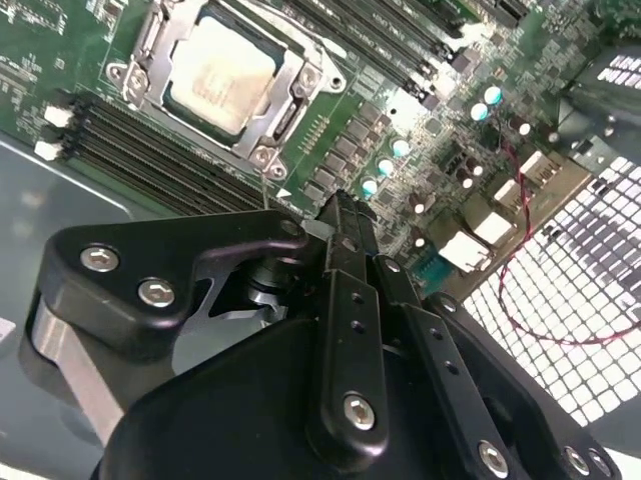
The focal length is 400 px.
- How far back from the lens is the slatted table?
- No slatted table in view, so I can't say.
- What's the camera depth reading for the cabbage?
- I can't spot any cabbage.
